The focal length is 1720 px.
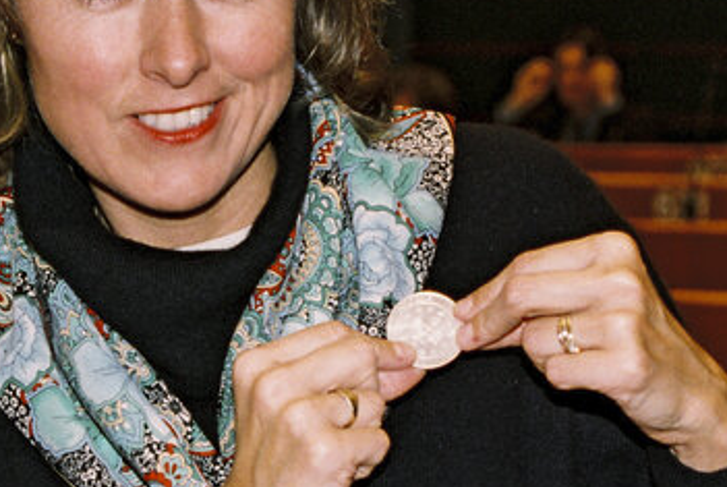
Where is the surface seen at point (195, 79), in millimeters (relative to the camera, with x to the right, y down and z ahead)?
(-123, -120, 1258)

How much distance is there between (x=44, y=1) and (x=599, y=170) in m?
6.76

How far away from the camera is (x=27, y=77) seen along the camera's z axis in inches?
58.2

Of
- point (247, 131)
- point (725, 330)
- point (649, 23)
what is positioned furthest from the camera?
point (649, 23)

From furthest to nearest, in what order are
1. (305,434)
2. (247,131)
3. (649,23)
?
(649,23)
(247,131)
(305,434)

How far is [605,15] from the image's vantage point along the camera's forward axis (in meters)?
12.4

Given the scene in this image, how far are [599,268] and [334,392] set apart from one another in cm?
20

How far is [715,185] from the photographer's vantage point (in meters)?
6.61

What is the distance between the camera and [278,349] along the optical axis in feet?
3.71

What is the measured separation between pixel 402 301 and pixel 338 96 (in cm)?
28

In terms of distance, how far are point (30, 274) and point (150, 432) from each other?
0.18 m

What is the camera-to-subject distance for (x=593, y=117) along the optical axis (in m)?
9.16

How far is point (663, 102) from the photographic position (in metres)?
12.3

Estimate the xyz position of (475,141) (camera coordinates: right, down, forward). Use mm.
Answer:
(95, -87, 1469)

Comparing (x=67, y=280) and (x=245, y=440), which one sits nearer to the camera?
(x=245, y=440)

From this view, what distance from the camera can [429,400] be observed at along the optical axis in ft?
4.43

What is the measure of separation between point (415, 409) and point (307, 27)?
35 cm

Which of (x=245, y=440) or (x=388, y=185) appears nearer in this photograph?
(x=245, y=440)

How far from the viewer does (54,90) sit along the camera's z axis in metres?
1.31

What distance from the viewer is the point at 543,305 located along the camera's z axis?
114 centimetres

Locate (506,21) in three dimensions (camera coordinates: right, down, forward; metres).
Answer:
(1.05, -1.63, 12.64)

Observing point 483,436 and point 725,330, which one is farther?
point 725,330

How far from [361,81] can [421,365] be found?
382 millimetres
